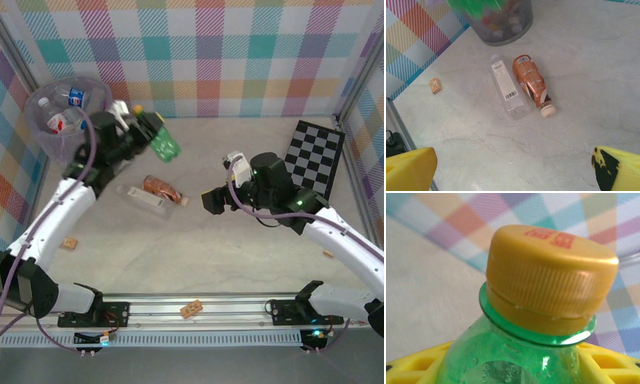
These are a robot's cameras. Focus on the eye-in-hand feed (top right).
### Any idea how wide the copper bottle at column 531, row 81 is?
roughly 5.2 cm

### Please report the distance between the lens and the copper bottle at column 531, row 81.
roughly 36.0 cm

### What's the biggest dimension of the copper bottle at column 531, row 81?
roughly 16.3 cm

